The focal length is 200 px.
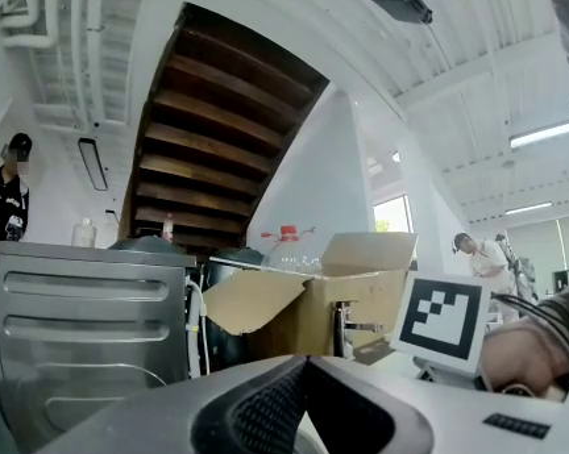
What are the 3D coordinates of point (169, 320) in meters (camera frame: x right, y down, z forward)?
(-0.284, 0.214, 0.416)

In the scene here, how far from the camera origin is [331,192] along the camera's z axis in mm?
1512

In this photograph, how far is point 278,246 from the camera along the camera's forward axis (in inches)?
30.37

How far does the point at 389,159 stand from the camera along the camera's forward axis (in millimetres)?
2381

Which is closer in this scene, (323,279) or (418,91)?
(323,279)

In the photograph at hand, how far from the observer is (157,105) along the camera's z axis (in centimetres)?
135.9

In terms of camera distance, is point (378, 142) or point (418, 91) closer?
point (418, 91)

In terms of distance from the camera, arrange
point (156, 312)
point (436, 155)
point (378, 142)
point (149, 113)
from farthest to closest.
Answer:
point (436, 155) → point (378, 142) → point (149, 113) → point (156, 312)

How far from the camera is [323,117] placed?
5.761ft

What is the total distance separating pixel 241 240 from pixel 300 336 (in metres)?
2.084

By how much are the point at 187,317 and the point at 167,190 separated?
5.907ft

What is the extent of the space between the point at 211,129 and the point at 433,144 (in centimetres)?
275.3

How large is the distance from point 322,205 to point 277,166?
74.0 cm

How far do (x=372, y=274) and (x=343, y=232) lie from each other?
70.0 centimetres

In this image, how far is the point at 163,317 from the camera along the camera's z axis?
41.2 centimetres

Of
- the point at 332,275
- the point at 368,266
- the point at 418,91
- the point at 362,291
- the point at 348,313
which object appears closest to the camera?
the point at 348,313

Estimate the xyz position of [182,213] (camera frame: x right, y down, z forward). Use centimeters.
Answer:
(-112.4, -16.7, 212.3)

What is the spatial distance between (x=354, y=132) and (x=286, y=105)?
0.723 m

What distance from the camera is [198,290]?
52.2 centimetres

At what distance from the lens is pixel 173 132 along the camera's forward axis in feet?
5.153

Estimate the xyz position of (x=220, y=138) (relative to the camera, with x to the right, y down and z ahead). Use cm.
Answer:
(-59.7, -82.9, 180.9)

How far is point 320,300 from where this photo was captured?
528mm

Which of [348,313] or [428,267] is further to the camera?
[428,267]
